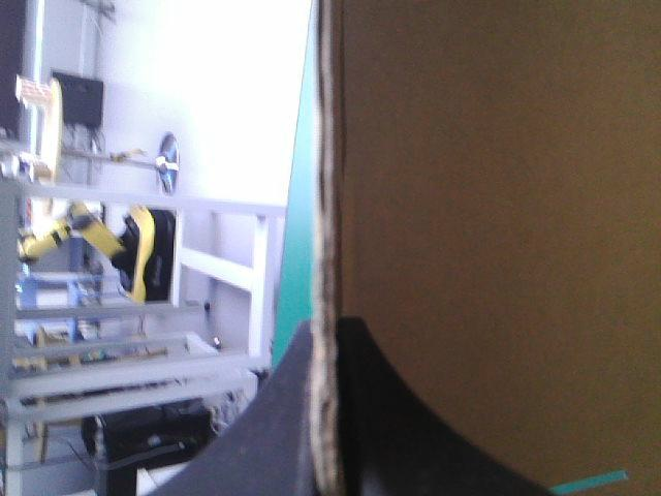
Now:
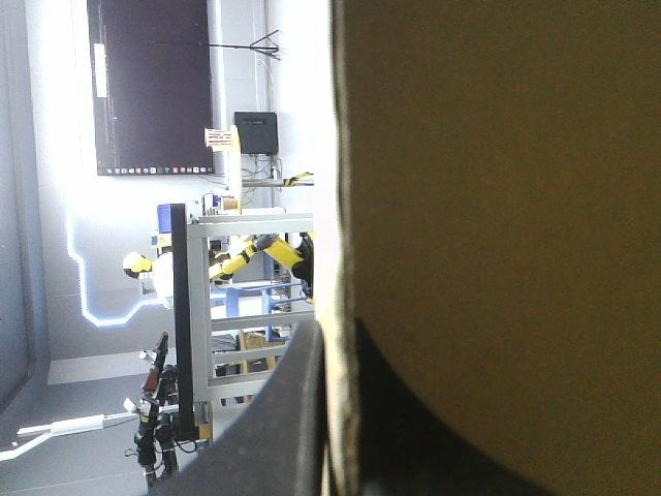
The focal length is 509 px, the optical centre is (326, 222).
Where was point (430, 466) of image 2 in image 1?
on the gripper
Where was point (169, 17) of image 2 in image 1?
out of view
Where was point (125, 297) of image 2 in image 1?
out of view
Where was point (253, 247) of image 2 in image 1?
[67, 227]
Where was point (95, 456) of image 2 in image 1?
out of view
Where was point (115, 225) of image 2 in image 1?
out of view
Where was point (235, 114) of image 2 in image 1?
[53, 73]
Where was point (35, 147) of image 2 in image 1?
out of view
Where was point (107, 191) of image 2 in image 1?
out of view
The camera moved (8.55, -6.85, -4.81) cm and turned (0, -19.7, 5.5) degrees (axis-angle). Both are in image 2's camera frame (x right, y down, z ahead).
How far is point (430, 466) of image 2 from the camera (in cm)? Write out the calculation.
Same point in image 1: it moves with the camera, so can't triangulate
Depth by eye ≈ 6.3 cm
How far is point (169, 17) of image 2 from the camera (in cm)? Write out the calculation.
Same point in image 1: out of view, so can't triangulate
Depth by eye ≈ 622.8 cm
